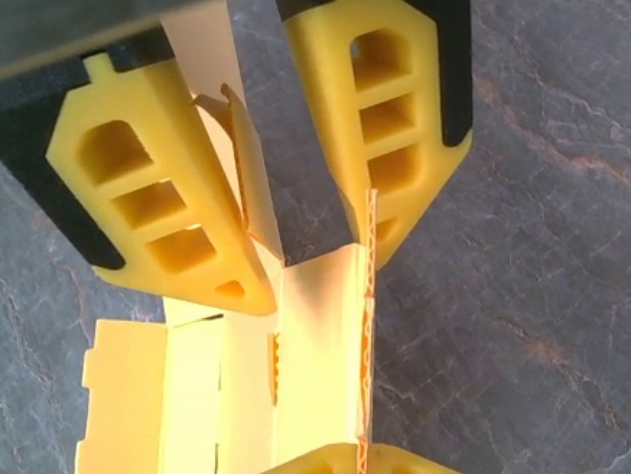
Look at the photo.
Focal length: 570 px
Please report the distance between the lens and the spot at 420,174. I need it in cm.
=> 11.3 cm
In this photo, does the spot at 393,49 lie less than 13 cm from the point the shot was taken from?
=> Yes
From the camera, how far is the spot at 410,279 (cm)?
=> 31.4 cm
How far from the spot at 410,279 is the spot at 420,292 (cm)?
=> 1.0 cm
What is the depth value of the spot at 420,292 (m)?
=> 0.310 m
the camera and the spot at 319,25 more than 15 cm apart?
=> No
